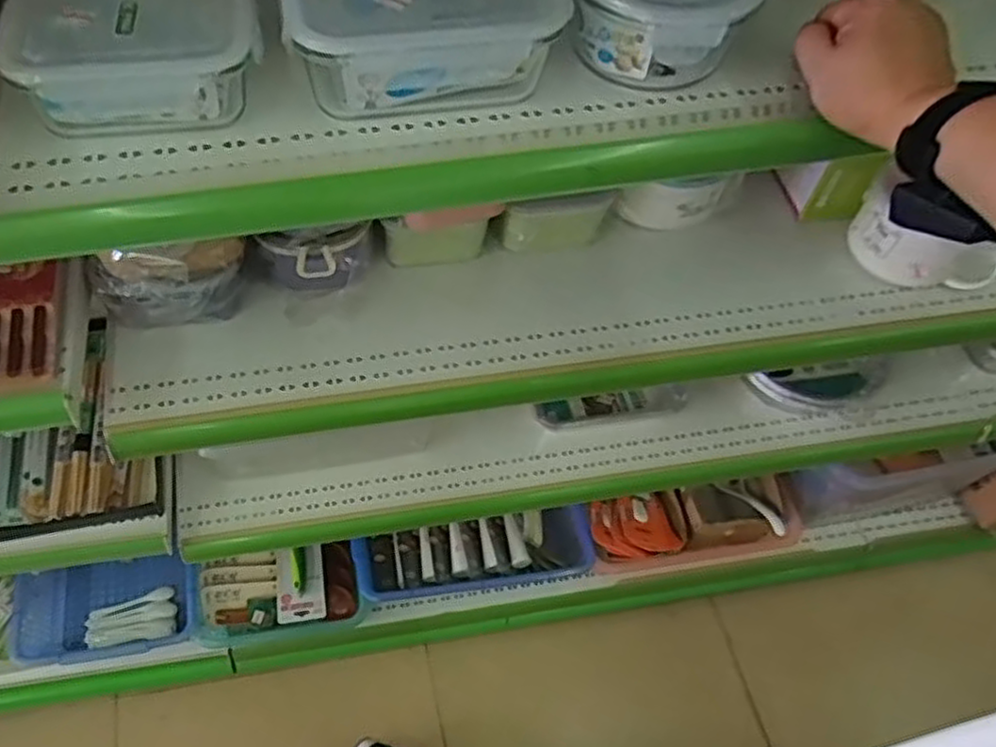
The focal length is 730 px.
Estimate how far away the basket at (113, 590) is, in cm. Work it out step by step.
Endpoints: (9, 623), (194, 597)
Actual size ~ 31.7 cm
Size in the image = sqrt((194 - 9)**2 + (623 - 597)**2) = 187 px
Distance = focal length * actual size / size in the image = 730 * 31.7 / 187 = 123.7 cm
